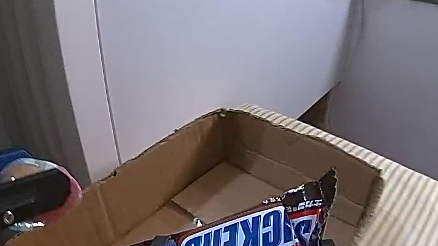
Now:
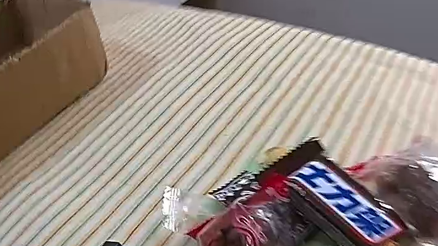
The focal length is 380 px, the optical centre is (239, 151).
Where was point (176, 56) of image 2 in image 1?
[414, 226]
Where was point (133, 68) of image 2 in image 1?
[381, 235]
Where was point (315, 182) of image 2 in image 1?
out of view
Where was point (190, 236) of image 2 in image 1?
out of view
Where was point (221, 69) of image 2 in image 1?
out of view
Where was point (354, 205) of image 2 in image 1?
out of view
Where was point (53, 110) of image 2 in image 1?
out of view
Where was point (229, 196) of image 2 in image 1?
out of view
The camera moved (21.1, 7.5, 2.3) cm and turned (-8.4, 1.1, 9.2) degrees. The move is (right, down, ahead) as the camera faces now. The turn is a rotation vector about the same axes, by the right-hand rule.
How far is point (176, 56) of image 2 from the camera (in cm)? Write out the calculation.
Match in image 1: (414, 226)
Lens distortion: too large to triangulate
Depth ≈ 30.2 cm
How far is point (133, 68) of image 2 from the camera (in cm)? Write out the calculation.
Match in image 1: (381, 235)
Lens distortion: too large to triangulate
Depth ≈ 29.6 cm
